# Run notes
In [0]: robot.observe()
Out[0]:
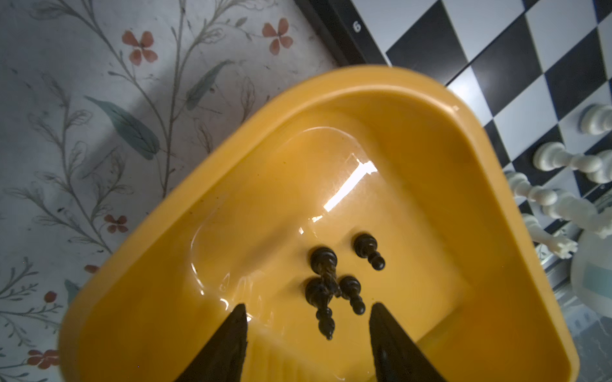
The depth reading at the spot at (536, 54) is 11.0 cm.
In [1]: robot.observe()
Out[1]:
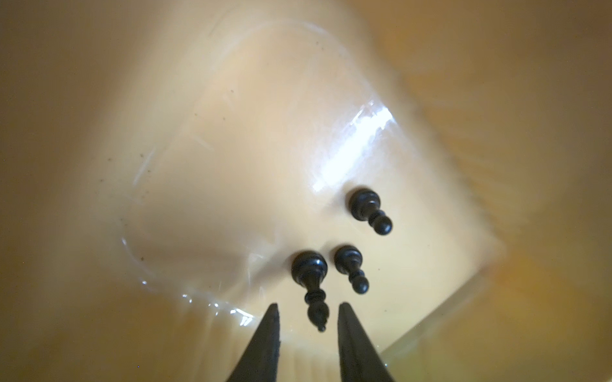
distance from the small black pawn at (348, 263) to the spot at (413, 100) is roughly 7.7 cm
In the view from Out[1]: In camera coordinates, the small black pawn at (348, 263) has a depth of 11.4 cm.
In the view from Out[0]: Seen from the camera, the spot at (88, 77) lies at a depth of 10.0 cm.
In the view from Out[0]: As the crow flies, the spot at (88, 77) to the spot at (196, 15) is 5.5 cm.
